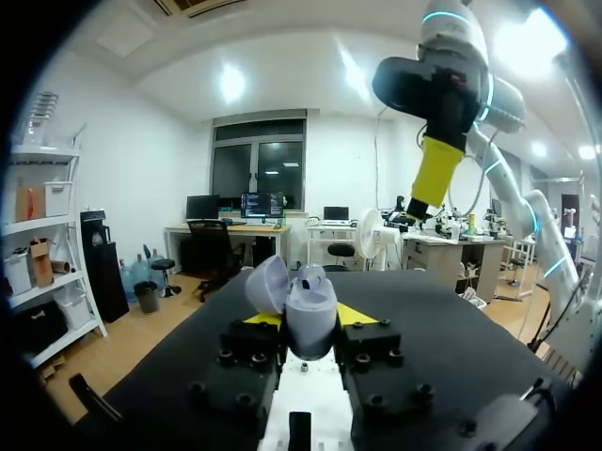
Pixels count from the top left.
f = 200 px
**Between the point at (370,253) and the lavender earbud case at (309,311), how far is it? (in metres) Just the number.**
1.20

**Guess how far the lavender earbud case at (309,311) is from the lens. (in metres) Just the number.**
0.09

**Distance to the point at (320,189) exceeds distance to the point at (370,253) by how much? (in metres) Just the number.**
1.59

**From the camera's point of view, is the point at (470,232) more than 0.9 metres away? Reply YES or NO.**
YES.

